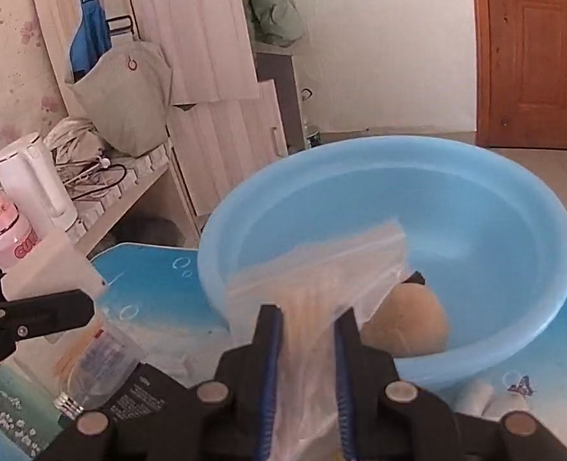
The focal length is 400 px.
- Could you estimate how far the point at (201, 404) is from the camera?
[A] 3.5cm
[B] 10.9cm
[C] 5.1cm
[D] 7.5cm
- D
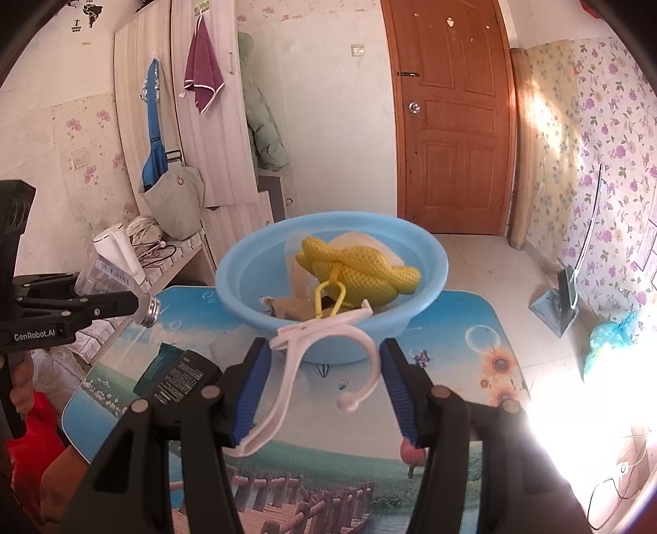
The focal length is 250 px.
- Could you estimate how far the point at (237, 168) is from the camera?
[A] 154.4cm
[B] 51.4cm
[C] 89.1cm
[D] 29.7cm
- C
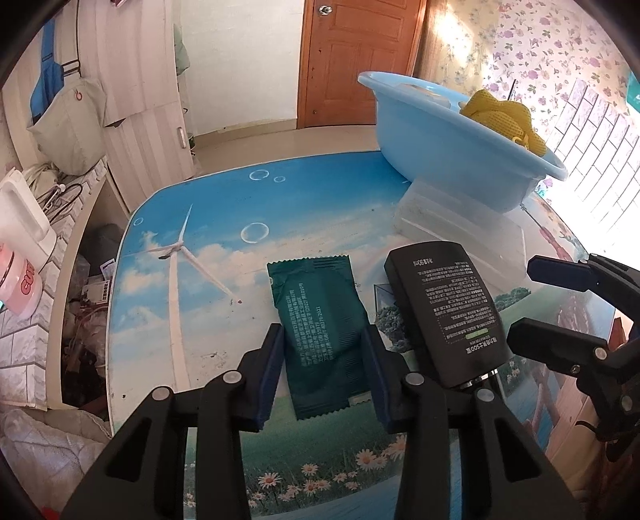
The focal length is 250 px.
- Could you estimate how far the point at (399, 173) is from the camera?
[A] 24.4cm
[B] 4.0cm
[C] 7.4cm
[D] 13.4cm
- A
